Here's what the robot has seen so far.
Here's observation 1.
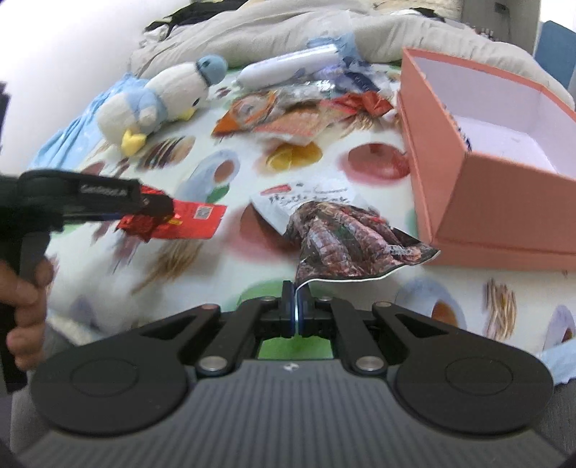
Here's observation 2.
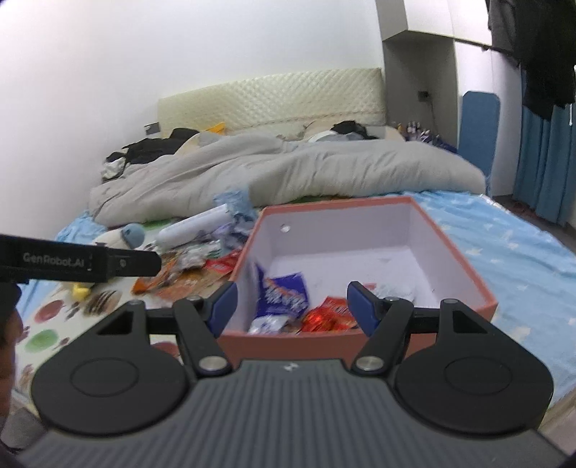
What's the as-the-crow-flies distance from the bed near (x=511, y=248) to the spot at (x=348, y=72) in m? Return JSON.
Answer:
{"estimate_m": 1.802}
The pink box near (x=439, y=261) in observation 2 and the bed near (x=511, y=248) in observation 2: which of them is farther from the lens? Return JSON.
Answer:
{"estimate": "bed"}
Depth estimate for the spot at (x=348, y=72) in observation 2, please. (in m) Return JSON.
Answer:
{"estimate_m": 1.790}
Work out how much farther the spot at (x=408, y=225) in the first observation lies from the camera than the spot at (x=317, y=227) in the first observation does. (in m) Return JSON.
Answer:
{"estimate_m": 0.088}
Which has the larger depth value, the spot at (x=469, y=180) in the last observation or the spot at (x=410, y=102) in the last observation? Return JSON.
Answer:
{"estimate": "spot at (x=410, y=102) in the last observation"}
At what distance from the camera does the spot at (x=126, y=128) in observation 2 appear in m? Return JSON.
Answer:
{"estimate_m": 2.046}
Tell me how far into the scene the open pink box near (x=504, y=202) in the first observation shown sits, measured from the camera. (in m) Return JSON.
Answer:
{"estimate_m": 0.150}
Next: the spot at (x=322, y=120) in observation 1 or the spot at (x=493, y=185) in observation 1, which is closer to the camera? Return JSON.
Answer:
{"estimate": "spot at (x=493, y=185) in observation 1"}
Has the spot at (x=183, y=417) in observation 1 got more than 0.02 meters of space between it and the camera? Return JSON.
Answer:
{"estimate": true}
